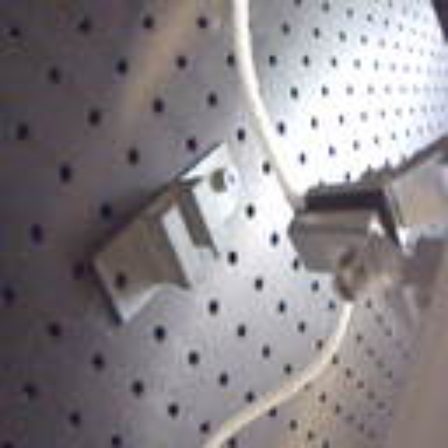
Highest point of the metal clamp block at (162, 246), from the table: 1.1 inches
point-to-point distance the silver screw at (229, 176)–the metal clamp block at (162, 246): 2.2 inches
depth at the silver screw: 8.0 inches
